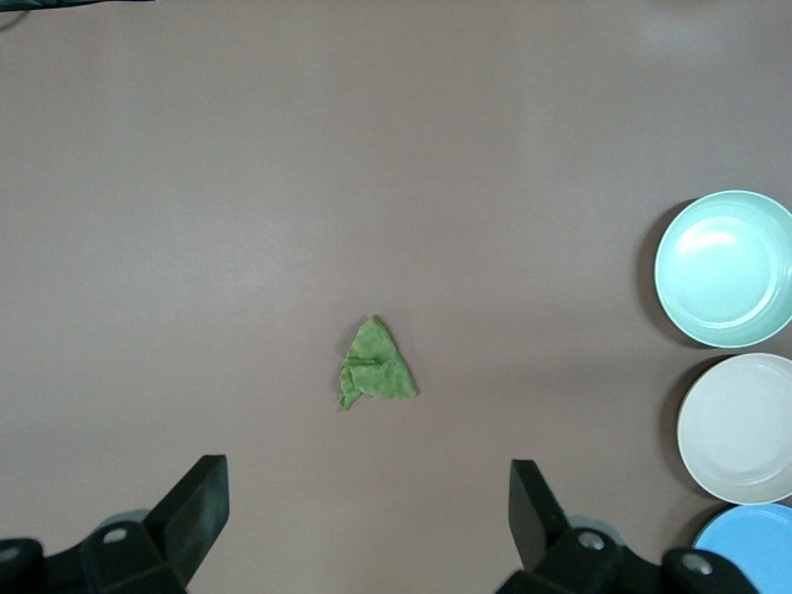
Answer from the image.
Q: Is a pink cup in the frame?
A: no
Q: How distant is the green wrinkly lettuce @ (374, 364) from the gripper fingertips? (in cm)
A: 44.5 centimeters
